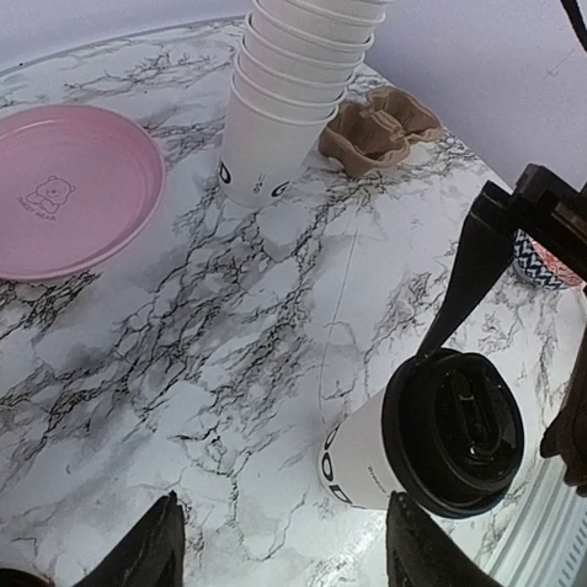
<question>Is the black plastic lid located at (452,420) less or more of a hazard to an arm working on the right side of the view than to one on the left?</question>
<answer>more</answer>
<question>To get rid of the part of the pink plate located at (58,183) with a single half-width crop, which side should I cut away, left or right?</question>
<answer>left</answer>
